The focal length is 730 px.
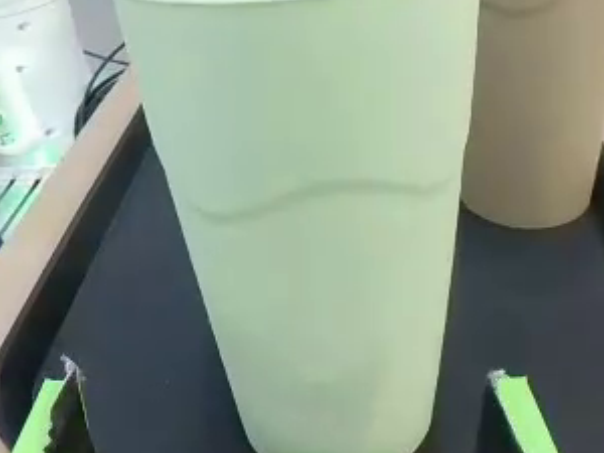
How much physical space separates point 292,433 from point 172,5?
13.4 centimetres

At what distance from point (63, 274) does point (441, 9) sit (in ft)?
0.76

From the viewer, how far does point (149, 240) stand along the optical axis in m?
0.34

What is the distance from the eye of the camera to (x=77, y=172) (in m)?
0.41

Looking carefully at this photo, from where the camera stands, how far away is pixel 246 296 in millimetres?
181

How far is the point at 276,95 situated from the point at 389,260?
5.3 cm

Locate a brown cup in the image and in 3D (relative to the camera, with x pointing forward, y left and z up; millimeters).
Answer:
[540,33], at (261, -91, 73)

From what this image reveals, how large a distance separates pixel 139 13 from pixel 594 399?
199mm

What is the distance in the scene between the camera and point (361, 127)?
14.4cm

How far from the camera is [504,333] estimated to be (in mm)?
273

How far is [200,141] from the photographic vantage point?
153mm

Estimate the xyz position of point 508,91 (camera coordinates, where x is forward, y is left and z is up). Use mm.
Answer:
(280, -83, 53)

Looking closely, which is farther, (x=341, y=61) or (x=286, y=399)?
(x=286, y=399)

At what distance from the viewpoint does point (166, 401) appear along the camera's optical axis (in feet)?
0.85

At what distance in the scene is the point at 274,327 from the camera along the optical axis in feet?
0.60

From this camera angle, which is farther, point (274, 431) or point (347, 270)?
point (274, 431)

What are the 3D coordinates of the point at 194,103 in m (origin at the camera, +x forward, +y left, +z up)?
(0.146, 0.022, 0.025)

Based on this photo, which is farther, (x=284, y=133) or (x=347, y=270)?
(x=347, y=270)
